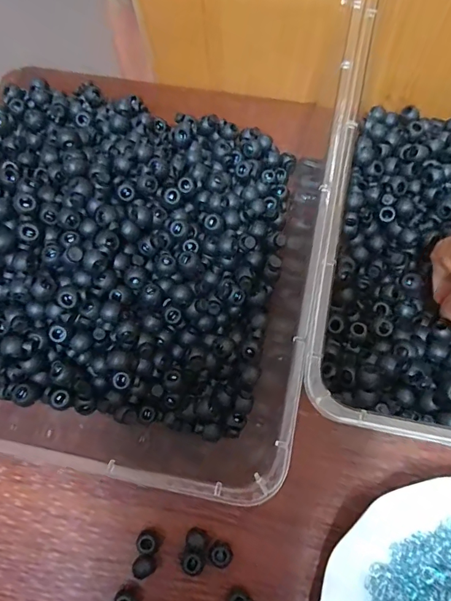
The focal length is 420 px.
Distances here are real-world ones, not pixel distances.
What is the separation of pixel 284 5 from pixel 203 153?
127mm

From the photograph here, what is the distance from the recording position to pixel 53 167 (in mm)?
306

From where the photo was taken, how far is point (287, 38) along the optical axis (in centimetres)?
35.6

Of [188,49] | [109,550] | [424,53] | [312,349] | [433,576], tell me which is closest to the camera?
[312,349]

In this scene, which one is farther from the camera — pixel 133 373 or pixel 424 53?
pixel 424 53

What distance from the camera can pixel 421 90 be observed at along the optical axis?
1.202 ft

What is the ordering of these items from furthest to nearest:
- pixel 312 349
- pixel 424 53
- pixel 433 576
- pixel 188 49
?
pixel 188 49, pixel 424 53, pixel 433 576, pixel 312 349

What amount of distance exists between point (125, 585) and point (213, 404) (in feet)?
0.443

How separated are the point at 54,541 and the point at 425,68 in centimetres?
46.2

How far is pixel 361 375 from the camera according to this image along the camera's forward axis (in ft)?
0.872

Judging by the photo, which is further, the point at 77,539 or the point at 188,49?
the point at 188,49

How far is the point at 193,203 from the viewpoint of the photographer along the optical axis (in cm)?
32.4

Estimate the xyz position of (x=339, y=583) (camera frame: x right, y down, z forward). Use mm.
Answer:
(72, 180, 259)

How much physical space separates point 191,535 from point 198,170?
0.865 feet

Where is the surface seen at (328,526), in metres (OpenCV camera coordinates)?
(0.073, 0.160, 0.289)

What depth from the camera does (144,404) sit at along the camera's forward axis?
0.292 m

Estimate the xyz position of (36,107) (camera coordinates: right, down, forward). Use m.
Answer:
(-0.157, -0.160, 0.355)

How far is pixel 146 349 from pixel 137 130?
6.96 inches

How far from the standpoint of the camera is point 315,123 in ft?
1.261

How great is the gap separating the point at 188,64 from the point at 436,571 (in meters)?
0.441

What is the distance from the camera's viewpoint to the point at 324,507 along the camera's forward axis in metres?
0.293

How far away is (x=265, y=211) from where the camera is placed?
335mm
